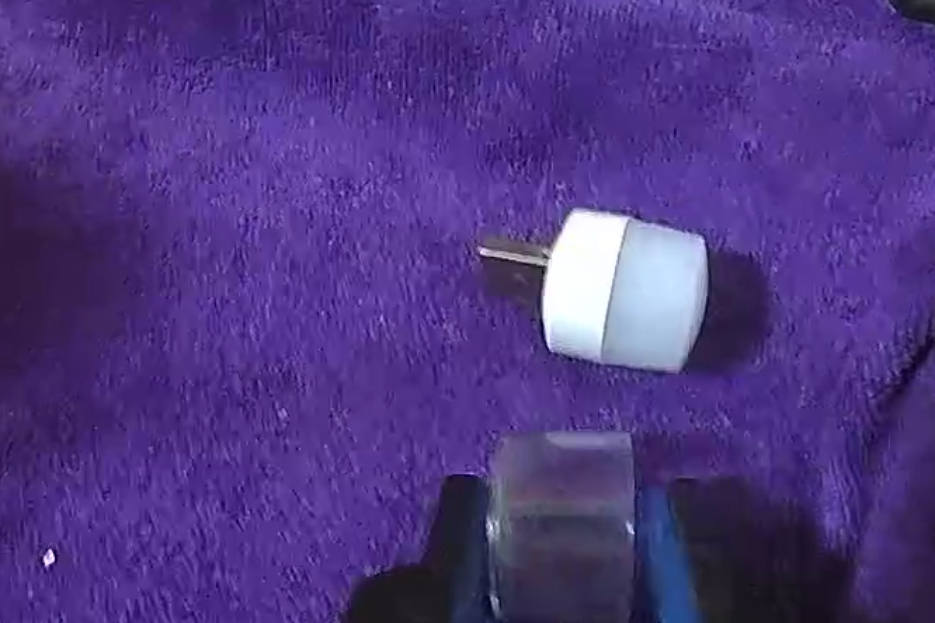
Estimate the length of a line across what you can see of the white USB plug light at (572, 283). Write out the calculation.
Actual size ≈ 3.3 cm
Opposite edges: (494, 270), (705, 305)
Size in pixels = sqrt((705 - 494)^2 + (305 - 270)^2) = 214 px
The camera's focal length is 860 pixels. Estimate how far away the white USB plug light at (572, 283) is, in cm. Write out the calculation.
Distance from the camera = focal length * actual size / size in pixels = 860 * 3.3 / 214 = 13.3 cm
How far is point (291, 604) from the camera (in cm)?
12.0
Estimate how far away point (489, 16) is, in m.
0.145
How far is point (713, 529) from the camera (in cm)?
10.3
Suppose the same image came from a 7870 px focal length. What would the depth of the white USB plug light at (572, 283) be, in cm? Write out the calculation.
Distance from the camera = focal length * actual size / size in pixels = 7870 * 3.3 / 214 = 121.4 cm
